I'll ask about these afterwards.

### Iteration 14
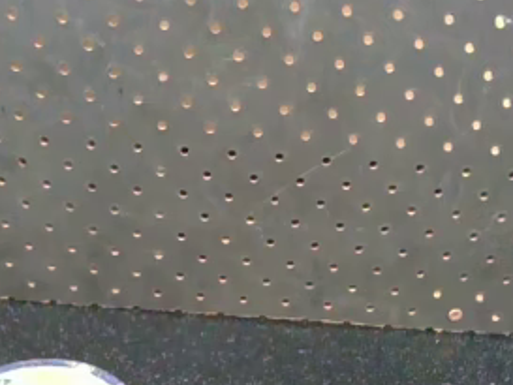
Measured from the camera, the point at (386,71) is 13 in away.
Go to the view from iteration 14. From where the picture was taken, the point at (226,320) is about 15 in away.

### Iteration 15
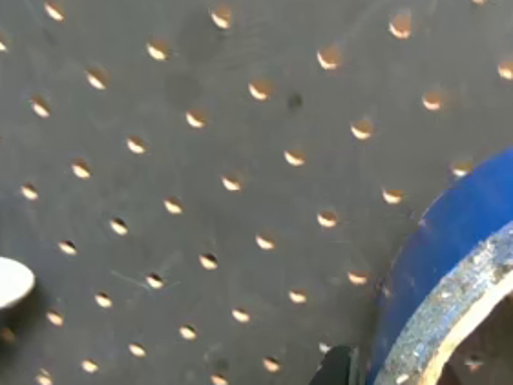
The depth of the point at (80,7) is 6 in.
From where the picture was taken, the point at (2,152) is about 7 in away.
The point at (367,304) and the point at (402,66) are 3 in apart.

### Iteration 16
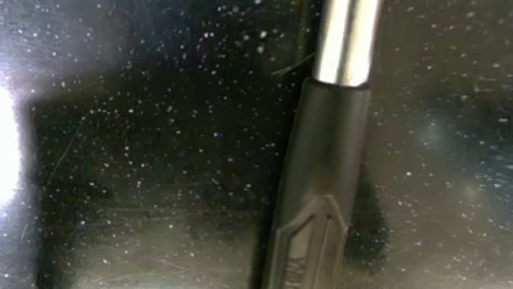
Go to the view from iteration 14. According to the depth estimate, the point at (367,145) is 13 in from the camera.
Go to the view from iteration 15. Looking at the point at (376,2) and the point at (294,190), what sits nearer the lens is the point at (376,2).
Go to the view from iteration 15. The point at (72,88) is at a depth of 7 in.
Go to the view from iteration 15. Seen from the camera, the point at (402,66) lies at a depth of 6 in.
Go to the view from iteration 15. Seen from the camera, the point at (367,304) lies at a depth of 7 in.
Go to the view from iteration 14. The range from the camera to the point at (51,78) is 13 in.
